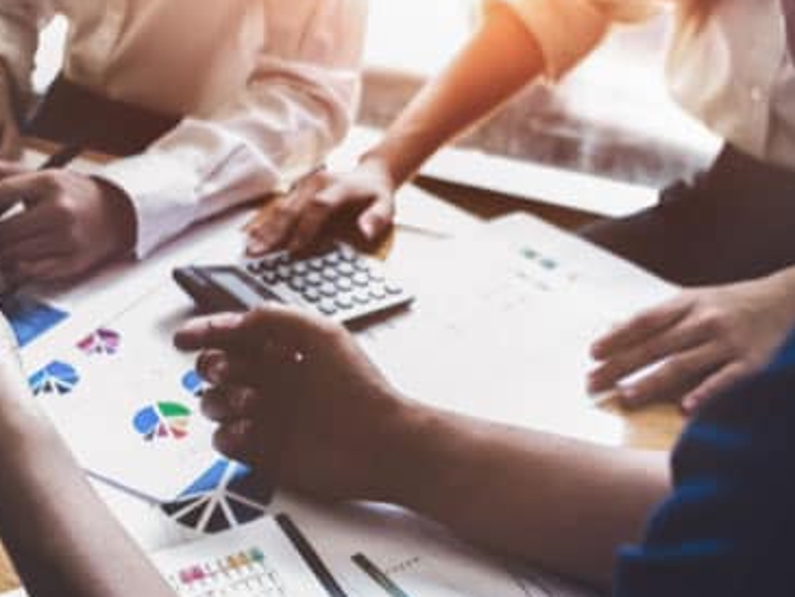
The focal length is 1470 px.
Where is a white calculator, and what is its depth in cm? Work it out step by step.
Pixel: (299, 284)
Opposite edges: (173, 277), (410, 295)
Size in pixels = √((410 - 173)² + (295 - 277)²) = 238 px
True size ≈ 17.8 cm
Distance = focal length × true size / size in pixels = 1470 × 17.8 / 238 = 109.9 cm
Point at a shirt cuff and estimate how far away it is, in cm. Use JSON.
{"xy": [552, 18], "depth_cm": 140.4}
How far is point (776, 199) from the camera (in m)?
1.347
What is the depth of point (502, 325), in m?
1.066
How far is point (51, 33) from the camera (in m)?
1.650
